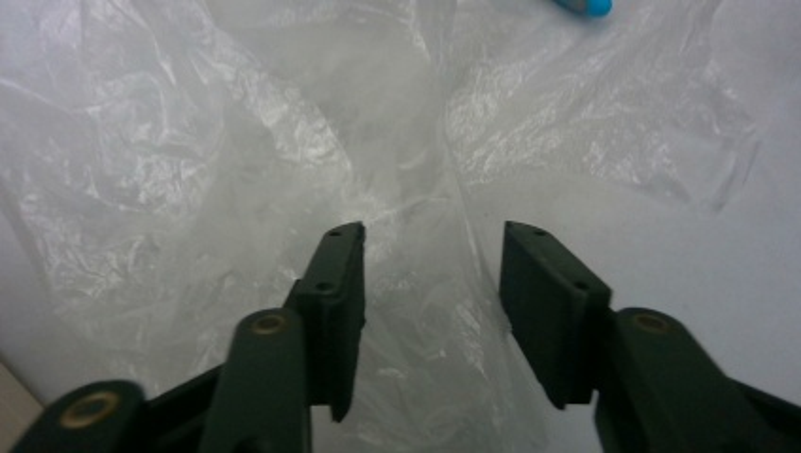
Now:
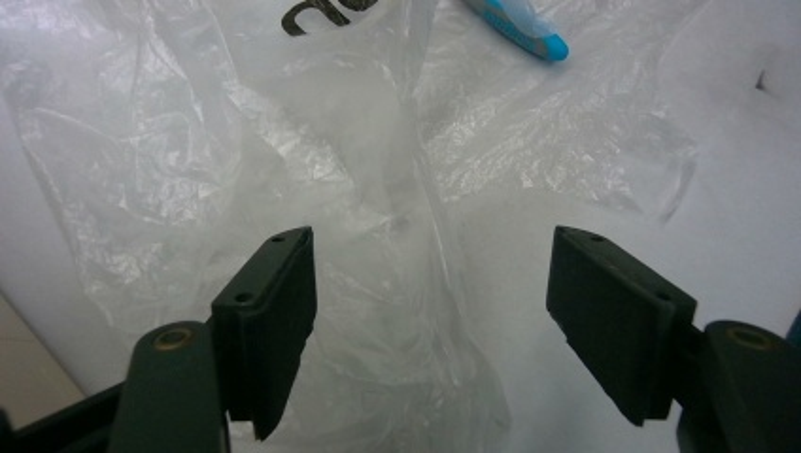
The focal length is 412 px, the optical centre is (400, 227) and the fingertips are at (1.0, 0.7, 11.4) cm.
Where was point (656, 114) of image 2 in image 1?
[709, 82]
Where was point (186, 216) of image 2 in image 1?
[169, 201]
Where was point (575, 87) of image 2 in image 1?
[618, 47]
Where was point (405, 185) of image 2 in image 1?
[422, 168]
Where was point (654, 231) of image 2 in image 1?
[704, 222]
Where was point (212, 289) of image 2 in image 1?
[199, 291]
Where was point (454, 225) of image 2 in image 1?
[475, 216]
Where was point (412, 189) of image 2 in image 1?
[430, 173]
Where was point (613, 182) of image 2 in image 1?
[658, 163]
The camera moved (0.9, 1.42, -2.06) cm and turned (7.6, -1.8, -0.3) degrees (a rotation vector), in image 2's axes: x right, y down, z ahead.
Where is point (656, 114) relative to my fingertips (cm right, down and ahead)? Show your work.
Match in image 1: (709, 82)
Lens distortion: small
With the camera's turn undone = (709, 82) rotated by (-7.6, 1.8, 0.3) degrees = (718, 140)
Disparity in x = 718 - 656 = 62 px
Pixels from centre = 718 - 400 = 318 px
Depth = (focal length · move right - pixels from centre · move ahead) / disparity = (412 · 0.9 - 318 · (-2.06)) / 62 = (370.8 - (-655.08)) / 62 = 1025.88 / 62 = 16.5 cm
Right of the camera = (x - centre x) · depth / focal length = (656 - 400) · 16.5 / 412 = 10.3 cm
Down from the camera = (y - centre y) · depth / focal length = (114 - 227) · 16.5 / 412 = -4.5 cm
Offset = (right, down, depth) - fingertips = (10.3, -4.5, 16.5) - (1.0, 0.7, 11.4) = (9.3, -5.2, 5.1) cm
Would the fingertips close on that exact spot? no
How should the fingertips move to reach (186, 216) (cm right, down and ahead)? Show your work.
Match in image 1: (169, 201)
Lens distortion: small
With the camera's turn undone = (169, 201) rotated by (-7.6, 1.8, 0.3) degrees = (186, 255)
Disparity in y = 255 - 216 = 39 px
Pixels from centre = 255 - 227 = 28 px
Depth = (focal length · move down - pixels from centre · move ahead) / disparity = (412 · 1.42 - 28 · (-2.06)) / 39 = (585.04 - (-57.68)) / 39 = 642.72 / 39 = 16.5 cm
Right of the camera = (x - centre x) · depth / focal length = (186 - 400) · 16.5 / 412 = -8.6 cm
Down from the camera = (y - centre y) · depth / focal length = (216 - 227) · 16.5 / 412 = -0.4 cm
Offset = (right, down, depth) - fingertips = (-8.6, -0.4, 16.5) - (1.0, 0.7, 11.4) = (-9.6, -1.1, 5.1) cm
Would the fingertips close on that exact spot? no
